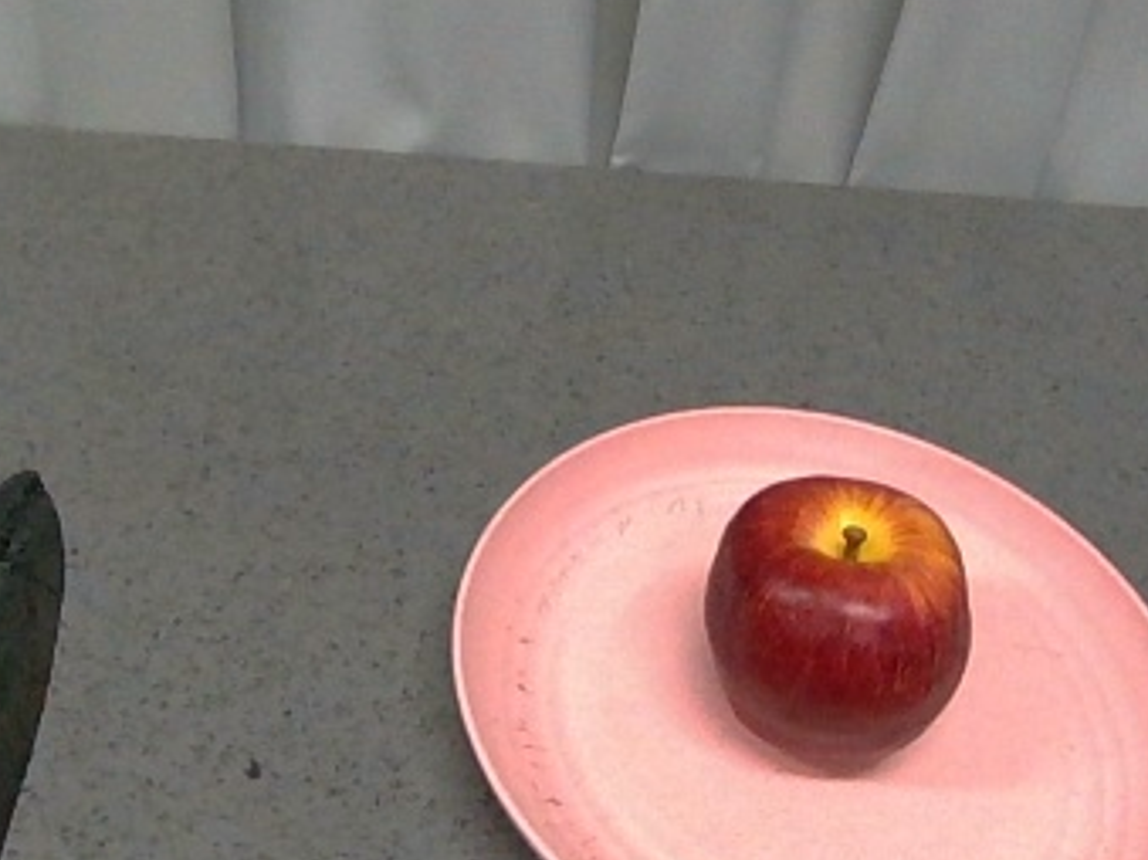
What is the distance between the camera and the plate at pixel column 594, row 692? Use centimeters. Depth: 42.5 centimeters.
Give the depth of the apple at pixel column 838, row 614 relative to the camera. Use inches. Depth: 14.7 inches.
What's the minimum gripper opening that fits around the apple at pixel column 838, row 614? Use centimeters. Looks like 7.4 centimeters.
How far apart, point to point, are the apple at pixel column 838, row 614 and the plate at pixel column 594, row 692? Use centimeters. approx 9.0 centimeters
